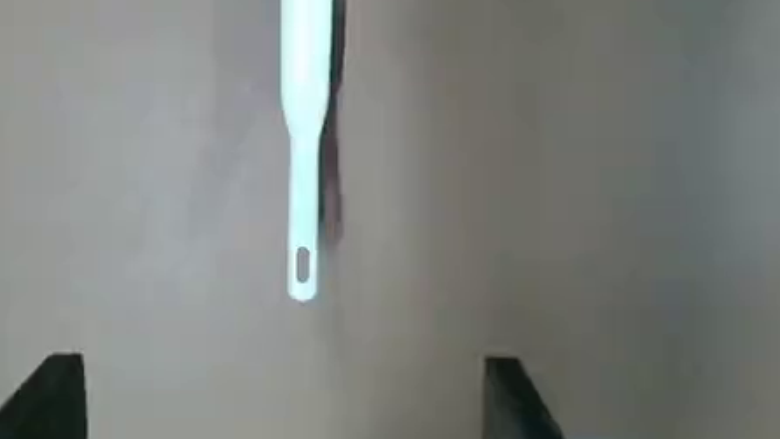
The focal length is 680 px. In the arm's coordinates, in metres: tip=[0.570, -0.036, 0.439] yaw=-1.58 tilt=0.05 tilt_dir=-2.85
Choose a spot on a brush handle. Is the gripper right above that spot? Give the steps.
Brush handle: at (305, 207)
Spot straight below the gripper: (314, 124)
Offset right in the image ≈ -0.008 m
Offset up in the image ≈ -0.065 m
Image right, in the arm's axes = (cos(yaw), sin(yaw)) = (cos(-1.58), sin(-1.58)) = (-0.009, -1.000)
Image up, in the arm's axes = (-sin(yaw), cos(yaw)) = (1.000, -0.009)
Move = offset right × image right + offset up × image up = -0.008 × (-0.009, -1.000) + (-0.065) × (1.000, -0.009) = (-0.065, 0.009) m
Goal = tip + move = (0.570, -0.036) + (-0.065, 0.009) = (0.505, -0.027) m
Distance to move = √((-0.065)² + 0.009²) = 0.066 m
Lined up (within 0.02 m)? 0.066 ≥ 0.02, so no
